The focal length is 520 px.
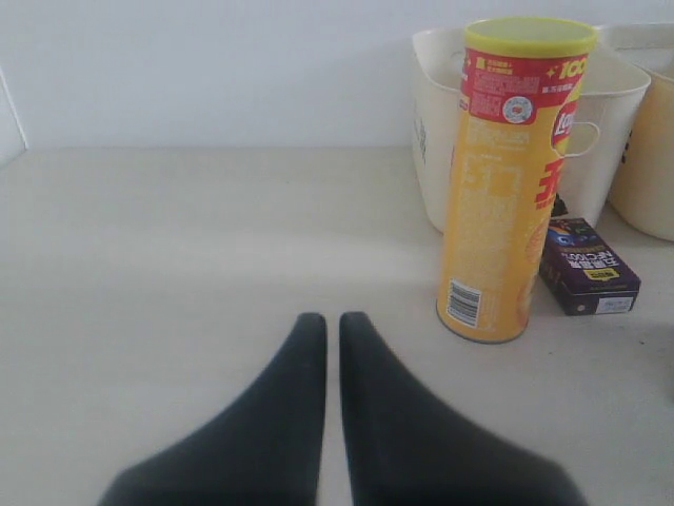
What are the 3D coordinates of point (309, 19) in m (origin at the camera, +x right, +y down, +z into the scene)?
(-0.030, -0.240, 0.596)

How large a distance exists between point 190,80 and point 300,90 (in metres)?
0.14

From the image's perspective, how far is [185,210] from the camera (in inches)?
21.49

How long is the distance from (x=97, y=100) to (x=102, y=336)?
387mm

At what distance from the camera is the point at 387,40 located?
0.60m

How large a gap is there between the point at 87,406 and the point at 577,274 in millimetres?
343

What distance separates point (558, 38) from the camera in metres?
0.27

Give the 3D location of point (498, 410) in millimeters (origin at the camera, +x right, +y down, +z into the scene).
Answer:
(100, 110, 319)

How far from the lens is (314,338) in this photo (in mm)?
100

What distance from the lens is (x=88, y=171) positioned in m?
0.64

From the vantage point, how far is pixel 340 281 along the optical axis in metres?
0.43

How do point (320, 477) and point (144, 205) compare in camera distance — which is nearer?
point (320, 477)

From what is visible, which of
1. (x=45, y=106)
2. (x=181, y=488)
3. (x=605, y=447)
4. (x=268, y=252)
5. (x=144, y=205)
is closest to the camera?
(x=181, y=488)

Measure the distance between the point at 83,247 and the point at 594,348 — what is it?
43.9cm

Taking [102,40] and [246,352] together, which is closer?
[246,352]

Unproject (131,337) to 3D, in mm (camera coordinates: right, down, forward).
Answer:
(-150, 80, 383)

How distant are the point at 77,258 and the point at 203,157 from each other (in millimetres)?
233

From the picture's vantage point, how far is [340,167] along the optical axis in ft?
2.06

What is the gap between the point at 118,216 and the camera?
53.7 centimetres

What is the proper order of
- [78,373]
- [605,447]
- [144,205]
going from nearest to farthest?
[605,447]
[78,373]
[144,205]

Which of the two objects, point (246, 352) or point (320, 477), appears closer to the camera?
point (320, 477)

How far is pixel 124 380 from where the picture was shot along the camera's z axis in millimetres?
349

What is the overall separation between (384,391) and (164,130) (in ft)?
2.16
